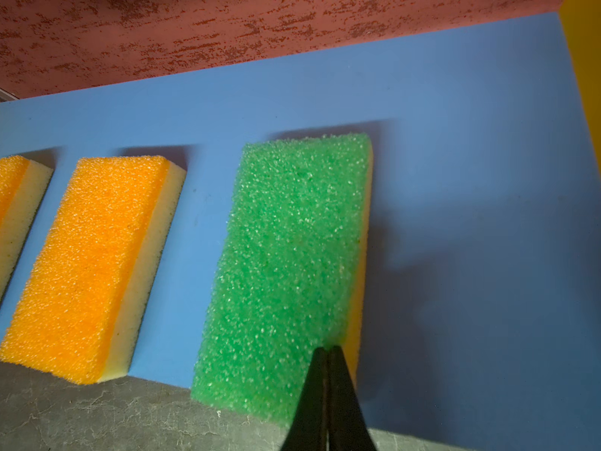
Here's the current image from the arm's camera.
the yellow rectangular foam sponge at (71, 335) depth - 130 millimetres
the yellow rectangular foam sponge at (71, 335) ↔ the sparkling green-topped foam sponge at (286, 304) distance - 119 millimetres
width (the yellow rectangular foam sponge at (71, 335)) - 70 millimetres
